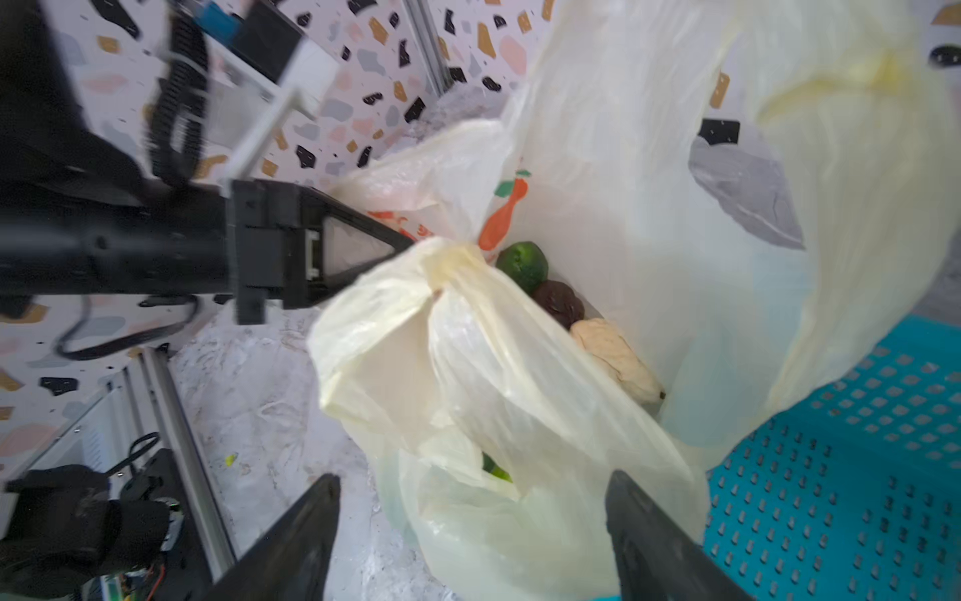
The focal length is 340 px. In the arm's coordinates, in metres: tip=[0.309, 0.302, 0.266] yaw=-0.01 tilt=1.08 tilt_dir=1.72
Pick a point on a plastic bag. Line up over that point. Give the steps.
Plastic bag: at (562, 170)
Going straight down, the gripper lands at: (550, 521)
Gap right in the image ≈ 0.049 m
Gap up in the image ≈ 0.170 m
Image right, in the arm's axes = (cos(yaw), sin(yaw)) = (cos(-0.01), sin(-0.01)) = (1.000, -0.010)
Image up, in the arm's axes = (-sin(yaw), cos(yaw)) = (0.010, 1.000)
Move = gap right × image right + gap up × image up = 0.049 × (1.000, -0.010) + 0.170 × (0.010, 1.000) = (0.051, 0.170) m
Target = tip + move = (0.309, 0.302) + (0.051, 0.170) = (0.360, 0.472) m
Distance to move = √(0.051² + 0.170²) = 0.177 m
Lined up to begin with (within 0.02 m)? 0.177 ≥ 0.02, so no
